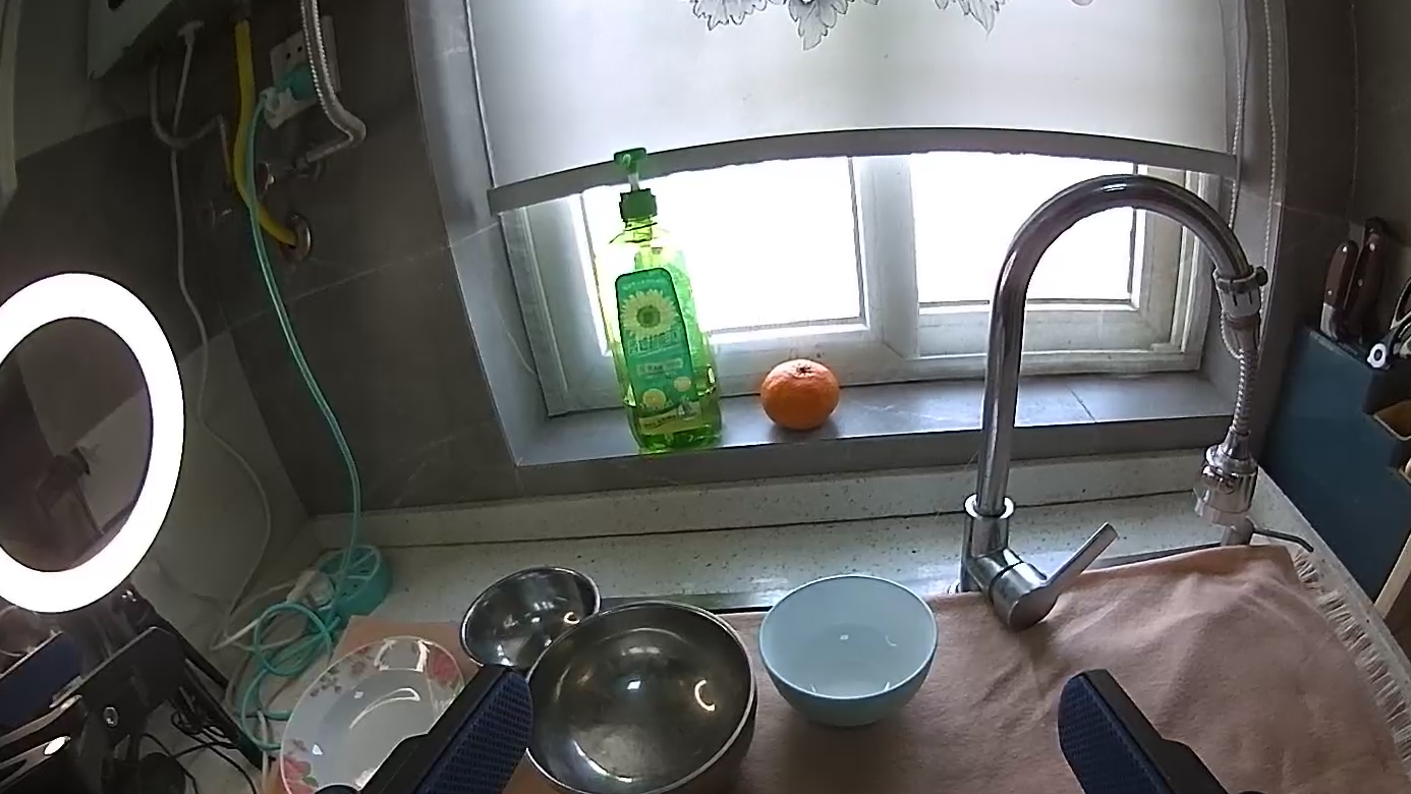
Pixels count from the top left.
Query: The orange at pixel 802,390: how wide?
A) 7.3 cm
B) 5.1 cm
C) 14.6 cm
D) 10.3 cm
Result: A
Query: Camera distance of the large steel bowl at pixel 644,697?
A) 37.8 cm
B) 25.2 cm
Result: A
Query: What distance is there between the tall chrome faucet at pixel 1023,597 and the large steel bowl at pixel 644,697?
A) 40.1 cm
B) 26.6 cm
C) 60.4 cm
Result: B
